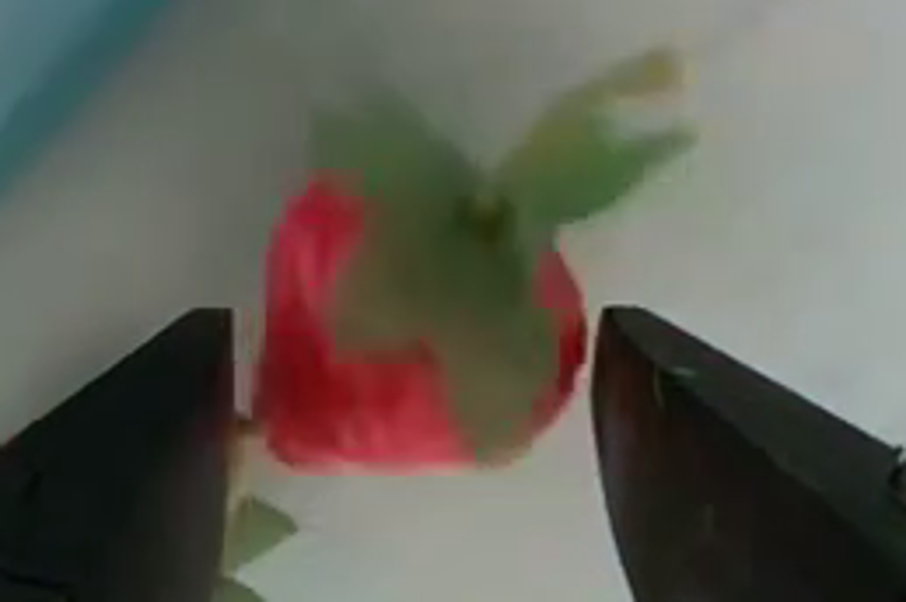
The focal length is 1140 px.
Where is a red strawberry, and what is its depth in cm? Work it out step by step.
Location: (428, 313)
Endpoints: (450, 144), (501, 458)
Size in pixels = √((501 − 450)² + (458 − 144)²) = 318 px
True size ≈ 3.5 cm
Depth = focal length × true size ÷ size in pixels = 1140 × 3.5 ÷ 318 = 12.5 cm
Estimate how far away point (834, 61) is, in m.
0.121
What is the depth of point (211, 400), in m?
0.087
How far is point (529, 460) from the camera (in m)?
0.136
